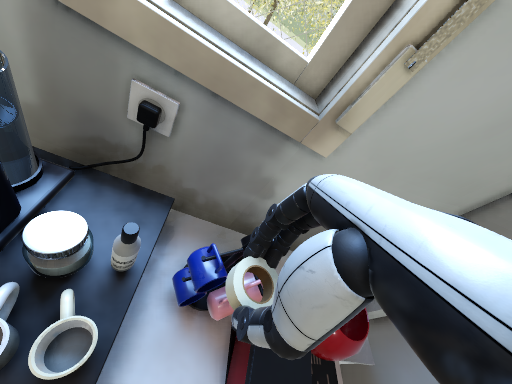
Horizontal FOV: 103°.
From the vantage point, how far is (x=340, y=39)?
1.127 ft

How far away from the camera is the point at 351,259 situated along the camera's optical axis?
0.090 meters

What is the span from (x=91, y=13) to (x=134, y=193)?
27.4 centimetres

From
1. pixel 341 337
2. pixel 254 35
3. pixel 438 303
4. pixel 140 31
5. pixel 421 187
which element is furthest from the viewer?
pixel 421 187

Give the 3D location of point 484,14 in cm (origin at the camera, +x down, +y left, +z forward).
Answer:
(-24.1, -31.0, 27.6)

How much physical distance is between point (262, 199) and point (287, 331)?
1.535ft

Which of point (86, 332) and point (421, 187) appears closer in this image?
point (86, 332)

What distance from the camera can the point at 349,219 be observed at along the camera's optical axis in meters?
0.104

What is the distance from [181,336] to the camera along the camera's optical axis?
38.4 centimetres

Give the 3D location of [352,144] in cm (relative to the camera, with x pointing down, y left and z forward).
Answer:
(-10.1, -20.5, 43.2)

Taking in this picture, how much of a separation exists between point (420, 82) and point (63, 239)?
1.845ft

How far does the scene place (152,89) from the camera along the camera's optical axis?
1.192 feet

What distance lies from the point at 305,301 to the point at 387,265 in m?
0.043

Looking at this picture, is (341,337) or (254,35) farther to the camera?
(341,337)

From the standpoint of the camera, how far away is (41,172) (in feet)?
1.028

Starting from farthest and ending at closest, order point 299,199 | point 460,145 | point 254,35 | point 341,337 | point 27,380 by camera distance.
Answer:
point 460,145
point 341,337
point 254,35
point 27,380
point 299,199

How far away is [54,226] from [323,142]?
435 mm

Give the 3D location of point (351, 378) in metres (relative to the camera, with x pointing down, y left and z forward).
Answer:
(0.678, -0.347, 0.740)

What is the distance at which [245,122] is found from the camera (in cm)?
40.8

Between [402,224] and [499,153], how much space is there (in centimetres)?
58.4

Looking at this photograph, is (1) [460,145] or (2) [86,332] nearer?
(2) [86,332]

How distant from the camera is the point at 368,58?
1.047 feet

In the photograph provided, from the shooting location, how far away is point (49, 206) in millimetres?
313
